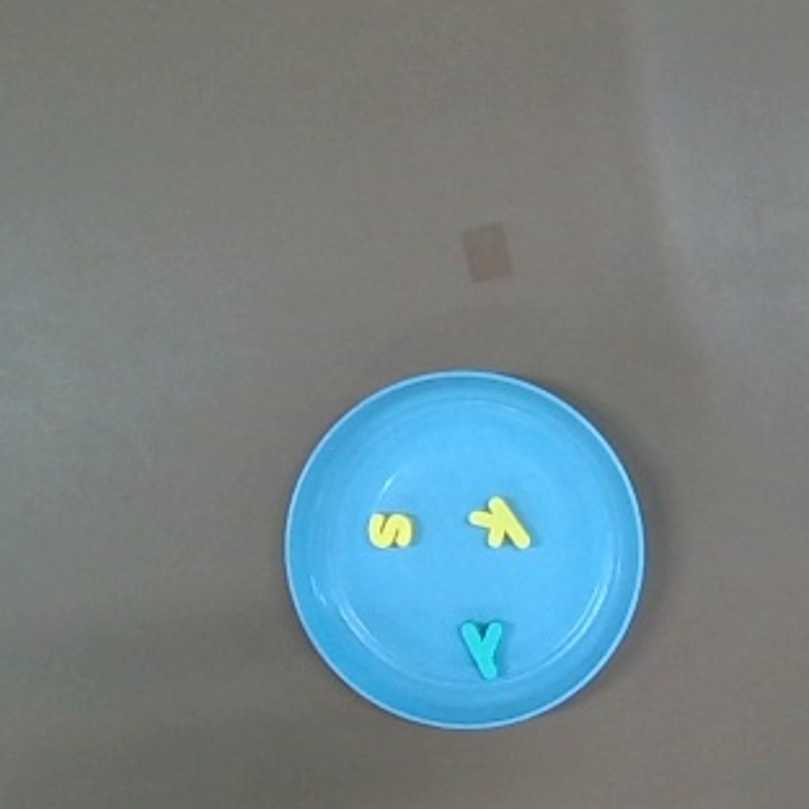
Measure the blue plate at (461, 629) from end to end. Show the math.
Actual size: about 19.7 cm
Opposite edges: (285, 550), (642, 550)
Apparent size = 642 - 285 = 357 px
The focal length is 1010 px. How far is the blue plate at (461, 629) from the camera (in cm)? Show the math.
Depth = focal length * actual size / apparent size = 1010 * 19.7 / 357 = 55.7 cm
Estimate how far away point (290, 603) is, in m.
0.579
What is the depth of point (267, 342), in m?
0.569
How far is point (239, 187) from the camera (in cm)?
56.3
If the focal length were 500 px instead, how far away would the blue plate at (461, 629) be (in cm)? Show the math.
Depth = focal length * actual size / apparent size = 500 * 19.7 / 357 = 27.6 cm
